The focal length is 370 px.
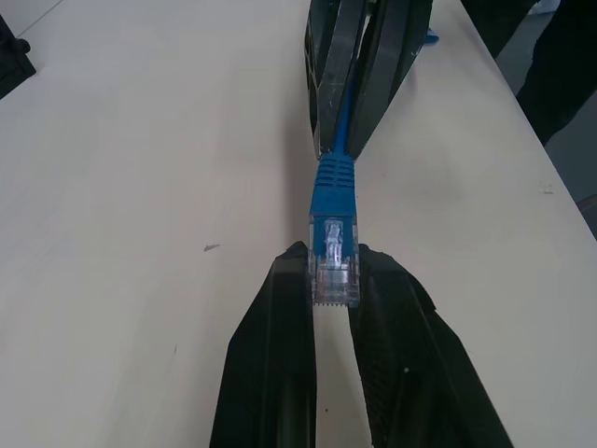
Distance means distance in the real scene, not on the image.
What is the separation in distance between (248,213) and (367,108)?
0.292 feet

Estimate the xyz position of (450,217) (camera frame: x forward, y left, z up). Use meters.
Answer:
(0.166, -0.069, 0.004)

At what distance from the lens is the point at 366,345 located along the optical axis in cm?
7.8

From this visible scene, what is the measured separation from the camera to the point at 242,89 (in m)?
0.235

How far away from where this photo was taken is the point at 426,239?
15.9 cm

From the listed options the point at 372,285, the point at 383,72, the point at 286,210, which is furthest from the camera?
the point at 286,210

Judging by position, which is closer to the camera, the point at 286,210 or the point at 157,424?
the point at 157,424

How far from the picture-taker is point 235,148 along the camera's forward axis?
20.1 centimetres

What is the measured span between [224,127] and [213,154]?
23 mm

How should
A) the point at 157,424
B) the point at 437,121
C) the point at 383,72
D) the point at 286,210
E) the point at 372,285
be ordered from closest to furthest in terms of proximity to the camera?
the point at 372,285, the point at 383,72, the point at 157,424, the point at 286,210, the point at 437,121

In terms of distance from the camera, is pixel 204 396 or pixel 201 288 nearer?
pixel 204 396

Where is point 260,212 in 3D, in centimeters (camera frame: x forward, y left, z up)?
(17.3, 1.8, 0.6)

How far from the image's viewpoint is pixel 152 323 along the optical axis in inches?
5.53

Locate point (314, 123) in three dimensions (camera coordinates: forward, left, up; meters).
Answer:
(0.111, -0.005, 0.031)

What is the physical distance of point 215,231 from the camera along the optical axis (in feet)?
0.546

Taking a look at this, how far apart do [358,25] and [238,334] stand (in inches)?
3.36

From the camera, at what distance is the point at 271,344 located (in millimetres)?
63

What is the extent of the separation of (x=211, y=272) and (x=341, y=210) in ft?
0.266

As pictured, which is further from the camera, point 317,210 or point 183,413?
point 183,413

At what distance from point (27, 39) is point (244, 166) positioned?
0.252 m

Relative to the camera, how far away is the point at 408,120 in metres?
0.208

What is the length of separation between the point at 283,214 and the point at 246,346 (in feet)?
0.362

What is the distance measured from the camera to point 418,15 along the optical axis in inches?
4.00
